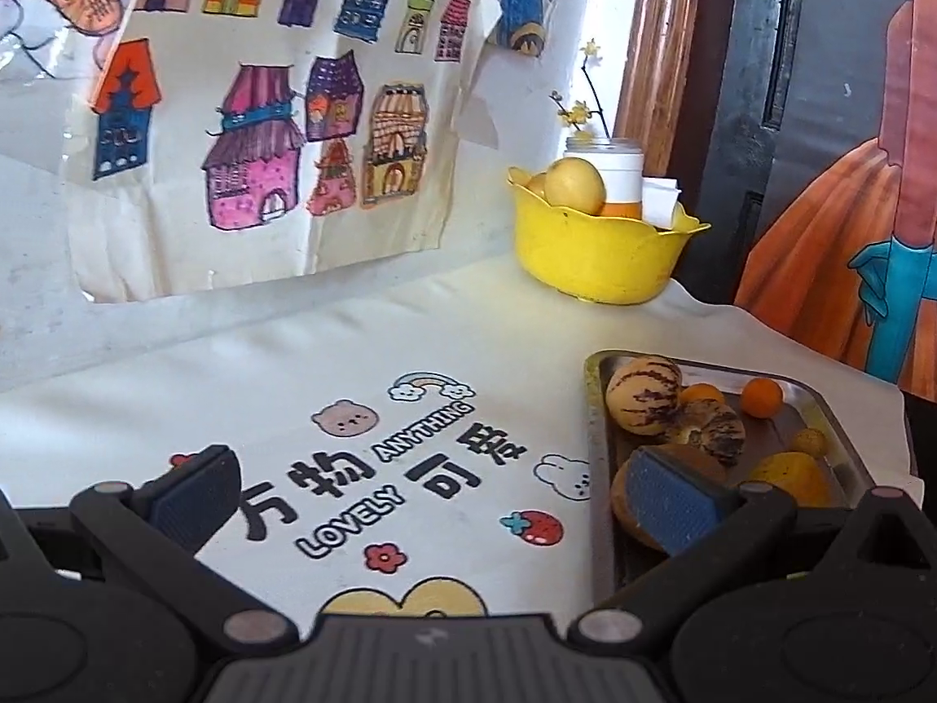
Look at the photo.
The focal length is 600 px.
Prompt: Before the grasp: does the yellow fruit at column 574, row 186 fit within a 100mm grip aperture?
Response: Yes.

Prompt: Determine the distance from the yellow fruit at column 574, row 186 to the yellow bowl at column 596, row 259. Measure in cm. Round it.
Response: Around 7cm.

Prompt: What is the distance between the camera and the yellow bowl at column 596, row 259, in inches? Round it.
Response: The depth is 21in.

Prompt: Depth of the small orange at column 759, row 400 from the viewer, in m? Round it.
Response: 0.40m from the camera.

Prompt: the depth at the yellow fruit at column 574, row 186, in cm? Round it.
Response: Looks like 52cm.

